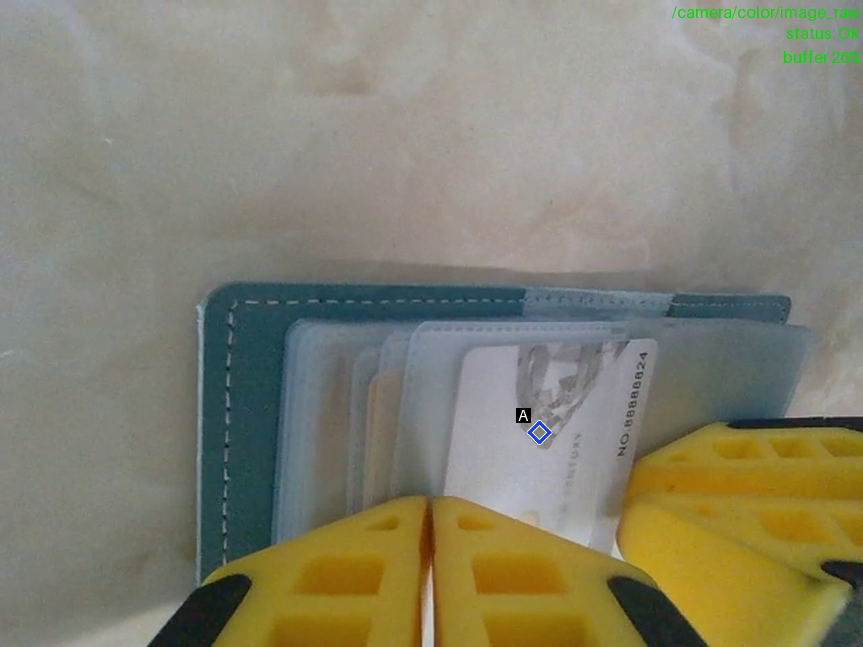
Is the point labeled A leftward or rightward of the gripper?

The point labeled A? right.

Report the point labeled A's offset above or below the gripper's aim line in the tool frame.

A correction of 0.007 m up.

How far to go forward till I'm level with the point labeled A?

Looks like 0.017 m.

